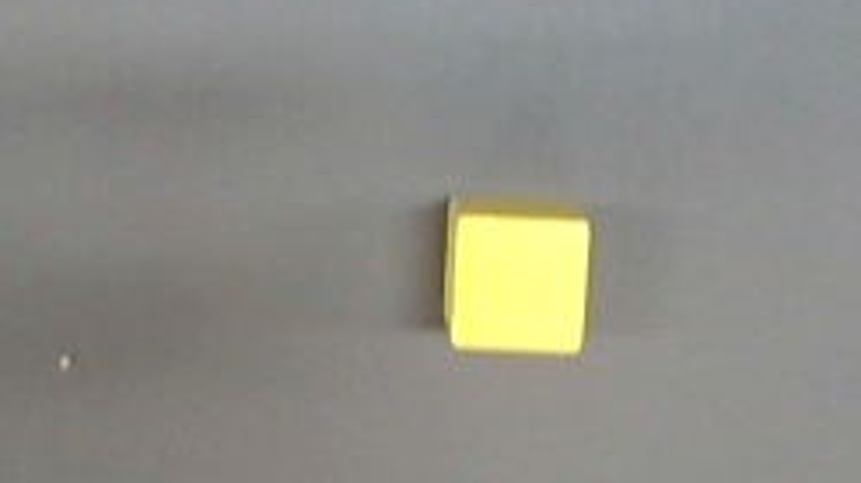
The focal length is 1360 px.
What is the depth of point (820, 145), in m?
0.535
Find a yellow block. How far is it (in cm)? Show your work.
Pixel: (516, 285)
Opposite edges: (512, 352), (521, 201)
Size in the image = √((521 - 512)² + (352 - 201)²) = 151 px
Actual size ≈ 5.6 cm
Depth = focal length · actual size / size in the image = 1360 · 5.6 / 151 = 50.4 cm
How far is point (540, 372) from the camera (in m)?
0.550
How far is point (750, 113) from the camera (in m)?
0.535
